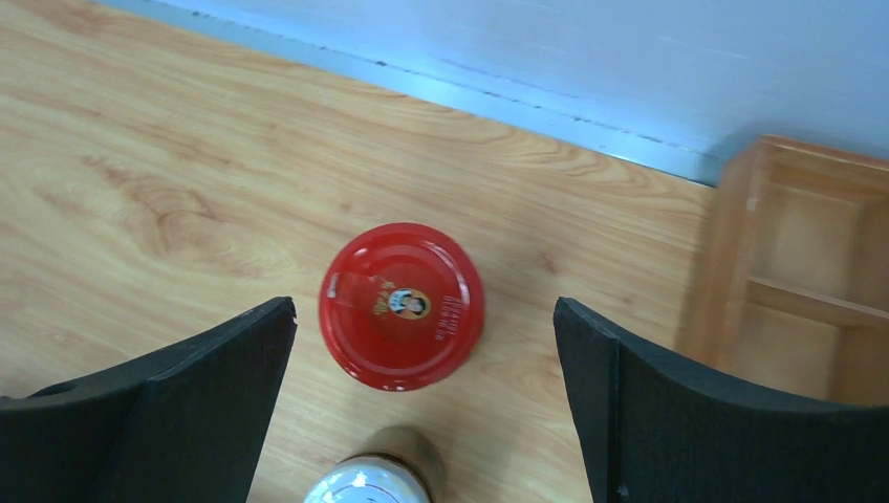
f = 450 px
can u tell if the white-lidded jar is left or right of gripper -> left
The distance from the gripper fingertips to the wooden tray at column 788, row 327 is what? -> about 10.4 inches
